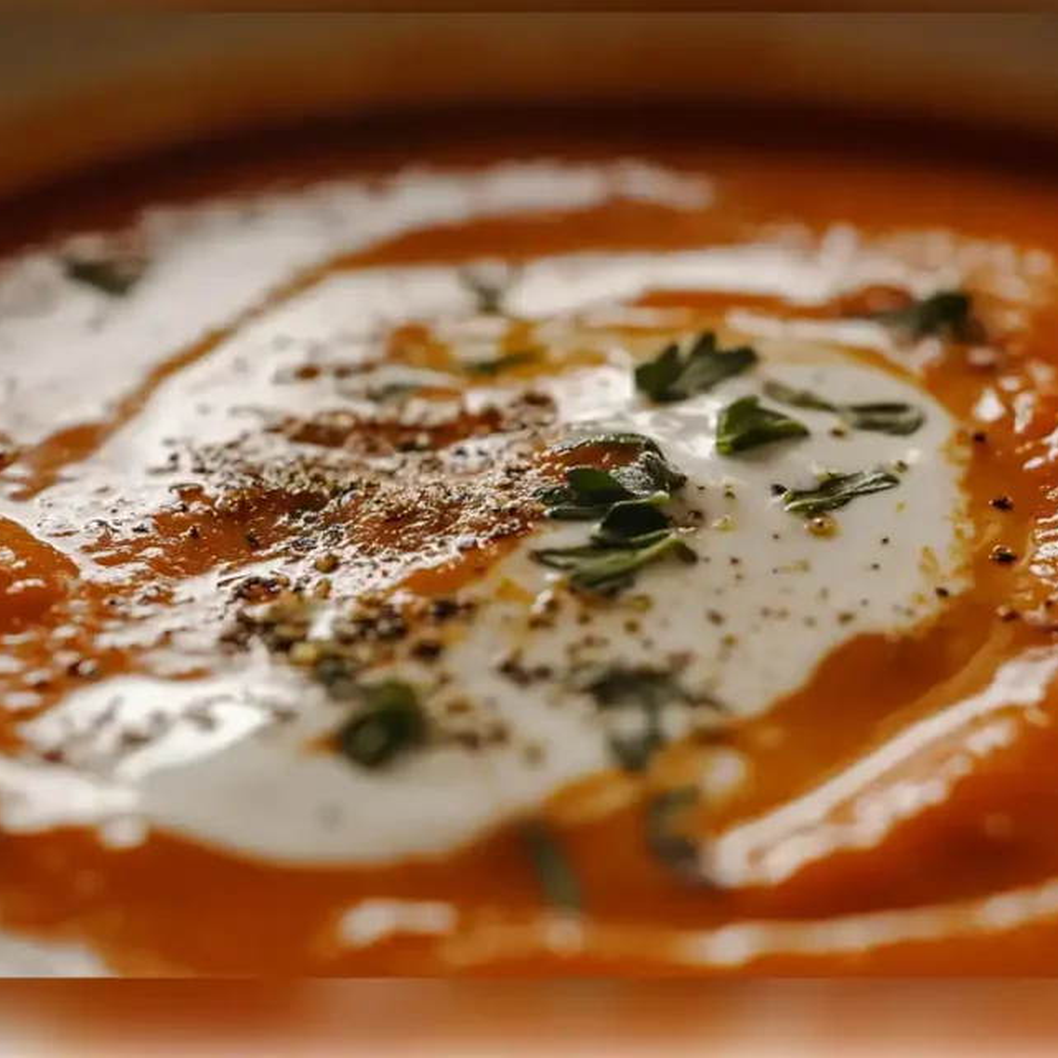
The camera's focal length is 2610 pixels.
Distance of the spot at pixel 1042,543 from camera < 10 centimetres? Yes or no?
no
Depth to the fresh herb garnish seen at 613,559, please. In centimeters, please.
20.5
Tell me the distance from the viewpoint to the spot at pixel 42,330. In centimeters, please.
24.4
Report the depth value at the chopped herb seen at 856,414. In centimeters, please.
22.6
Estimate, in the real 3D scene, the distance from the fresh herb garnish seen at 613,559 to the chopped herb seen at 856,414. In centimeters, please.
3.3
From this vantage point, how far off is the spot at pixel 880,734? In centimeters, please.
19.5
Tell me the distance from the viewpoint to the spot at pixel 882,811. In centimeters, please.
18.7
